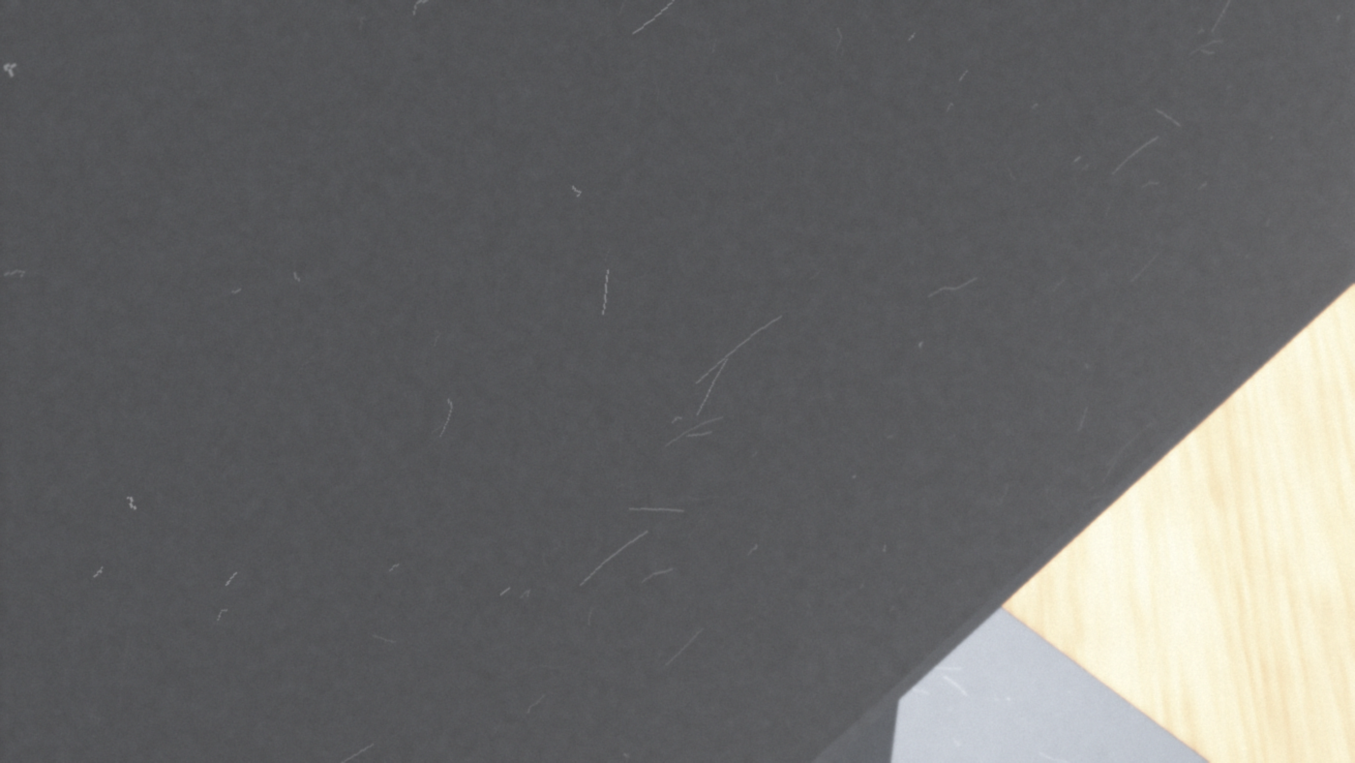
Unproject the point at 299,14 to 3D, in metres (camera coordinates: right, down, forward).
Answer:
(-0.041, -0.040, 0.192)

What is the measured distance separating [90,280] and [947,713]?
1.342 feet

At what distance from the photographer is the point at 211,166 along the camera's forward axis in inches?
7.66

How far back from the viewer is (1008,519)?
0.445m

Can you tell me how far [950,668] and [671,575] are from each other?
10.23 inches

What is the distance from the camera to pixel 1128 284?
0.415 metres

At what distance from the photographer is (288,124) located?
19.9 cm

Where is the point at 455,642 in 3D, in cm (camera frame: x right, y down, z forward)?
(-3.6, 4.2, 28.5)

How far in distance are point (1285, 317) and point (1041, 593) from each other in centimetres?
13.0

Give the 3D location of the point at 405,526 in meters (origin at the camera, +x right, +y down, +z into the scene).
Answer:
(-0.040, 0.021, 0.258)

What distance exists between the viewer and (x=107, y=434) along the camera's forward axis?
20.5 cm

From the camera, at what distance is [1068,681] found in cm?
56.1

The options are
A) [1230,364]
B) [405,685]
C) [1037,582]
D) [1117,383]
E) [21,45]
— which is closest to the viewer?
[21,45]

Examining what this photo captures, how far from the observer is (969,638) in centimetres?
57.2

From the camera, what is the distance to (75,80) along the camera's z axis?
0.577 feet

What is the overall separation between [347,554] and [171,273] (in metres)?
0.065

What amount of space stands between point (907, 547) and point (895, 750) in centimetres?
16.0

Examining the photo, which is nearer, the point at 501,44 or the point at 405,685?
the point at 501,44

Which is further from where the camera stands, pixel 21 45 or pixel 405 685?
pixel 405 685

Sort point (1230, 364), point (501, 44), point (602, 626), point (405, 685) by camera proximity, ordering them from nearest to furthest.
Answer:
point (501, 44) < point (405, 685) < point (602, 626) < point (1230, 364)

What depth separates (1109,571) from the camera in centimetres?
60.1

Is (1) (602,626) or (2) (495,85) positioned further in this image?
(1) (602,626)

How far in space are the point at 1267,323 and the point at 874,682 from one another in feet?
0.563
